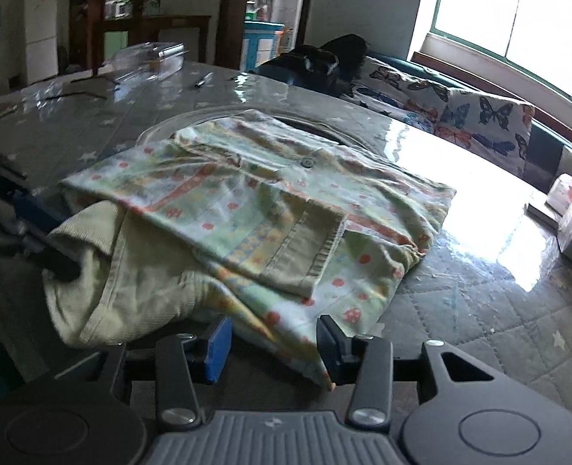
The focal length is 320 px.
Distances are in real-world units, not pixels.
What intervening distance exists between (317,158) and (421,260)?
18.0 centimetres

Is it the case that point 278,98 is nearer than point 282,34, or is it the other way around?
point 278,98

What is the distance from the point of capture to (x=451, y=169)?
470mm

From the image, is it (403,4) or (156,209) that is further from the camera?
(403,4)

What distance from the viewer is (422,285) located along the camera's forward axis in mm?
245

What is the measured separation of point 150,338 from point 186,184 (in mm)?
146

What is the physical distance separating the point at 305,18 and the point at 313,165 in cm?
226.7

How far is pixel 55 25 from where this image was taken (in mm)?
2851

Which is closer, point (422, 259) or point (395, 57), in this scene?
point (422, 259)

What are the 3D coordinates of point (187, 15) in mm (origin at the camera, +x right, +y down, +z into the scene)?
(-860, -1966, 2331)

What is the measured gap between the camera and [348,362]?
0.286ft

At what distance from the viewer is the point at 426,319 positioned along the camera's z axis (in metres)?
0.216

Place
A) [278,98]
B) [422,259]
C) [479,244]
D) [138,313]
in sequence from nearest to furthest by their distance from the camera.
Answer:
[138,313] → [422,259] → [479,244] → [278,98]

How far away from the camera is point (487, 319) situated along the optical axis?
0.738 ft

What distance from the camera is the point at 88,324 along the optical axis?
0.499 feet

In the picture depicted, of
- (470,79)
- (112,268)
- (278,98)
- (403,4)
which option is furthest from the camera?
(470,79)

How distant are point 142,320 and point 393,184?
12.22 inches

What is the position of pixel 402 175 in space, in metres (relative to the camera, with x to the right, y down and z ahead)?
(0.149, -0.074, 0.392)

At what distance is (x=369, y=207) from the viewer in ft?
1.032

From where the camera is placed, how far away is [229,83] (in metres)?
0.646

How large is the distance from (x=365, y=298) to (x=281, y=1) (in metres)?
4.817

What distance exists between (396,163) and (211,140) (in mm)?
248

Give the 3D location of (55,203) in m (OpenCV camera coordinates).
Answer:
(-0.219, -0.030, 0.252)
